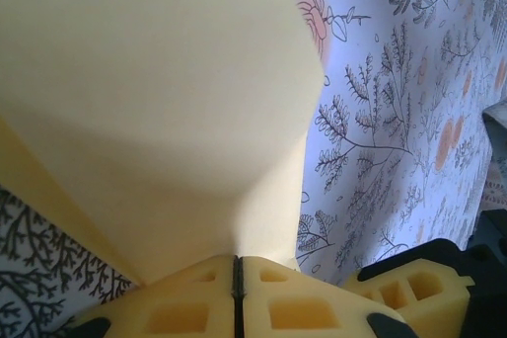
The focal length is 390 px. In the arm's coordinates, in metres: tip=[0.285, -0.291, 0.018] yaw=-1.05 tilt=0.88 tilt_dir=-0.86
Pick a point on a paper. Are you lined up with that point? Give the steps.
Paper: pixel (108, 43)
Spot straight below the gripper: (223, 266)
Offset right in the image: about -0.027 m
Offset up in the image: about 0.057 m
Image right, in the arm's axes = (cos(yaw), sin(yaw)) = (cos(-1.05), sin(-1.05)) = (0.498, -0.867)
Image up, in the arm's axes = (-sin(yaw), cos(yaw)) = (0.867, 0.498)
Move = offset right * image right + offset up * image up = -0.027 * (0.498, -0.867) + 0.057 * (0.867, 0.498) = (0.036, 0.052) m
Goal = tip + move = (0.285, -0.291) + (0.036, 0.052) = (0.321, -0.239) m
Distance to move = sqrt(0.036^2 + 0.052^2) = 0.063 m
Lined up (within 0.02 m)? 0.063 >= 0.02, so no
